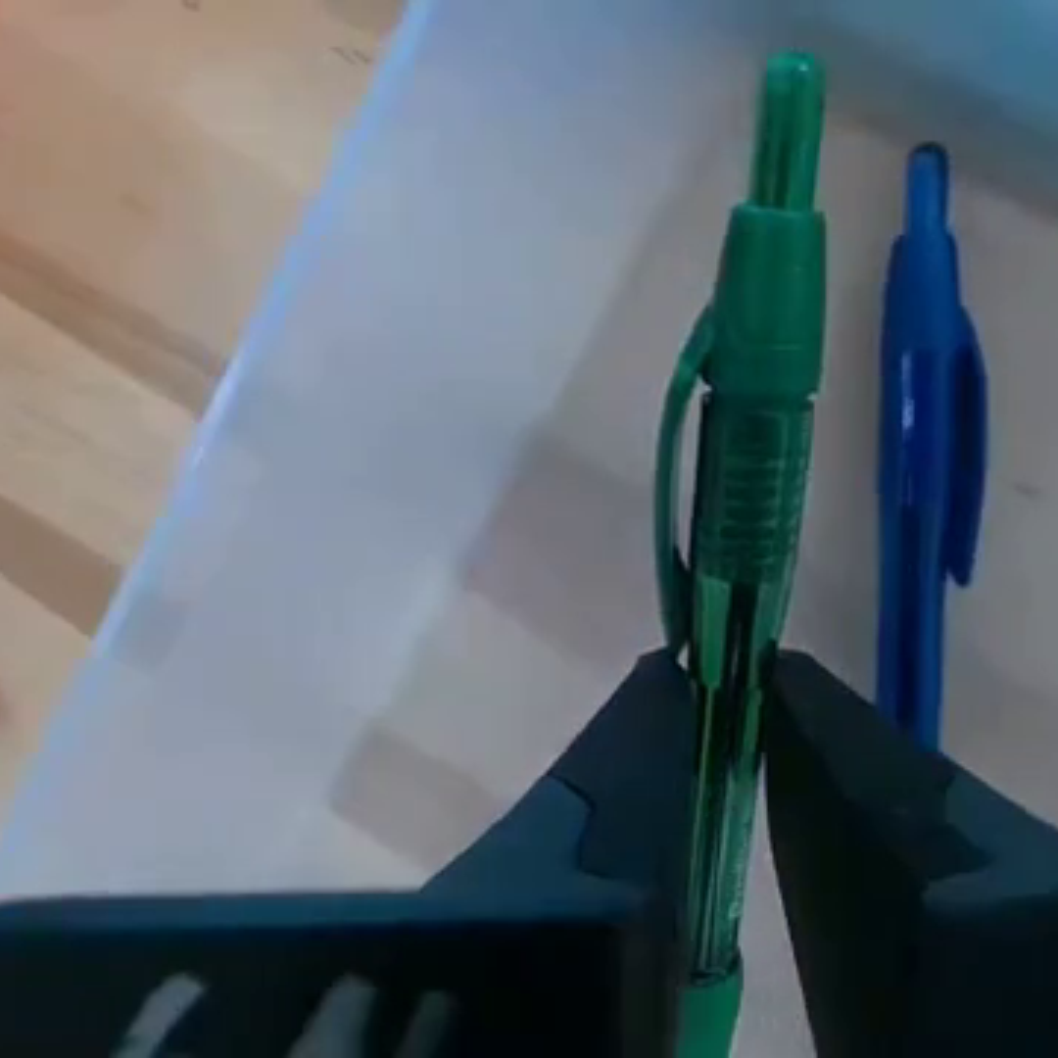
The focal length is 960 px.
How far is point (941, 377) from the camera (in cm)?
13.0
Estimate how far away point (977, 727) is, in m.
0.137
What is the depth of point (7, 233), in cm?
17.1
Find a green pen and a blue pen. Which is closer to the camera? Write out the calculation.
Green pen: pixel (750, 442), depth: about 9.6 cm
Blue pen: pixel (927, 412), depth: about 13.0 cm
Compare the depths: 9.6 < 13.0
Closer: green pen
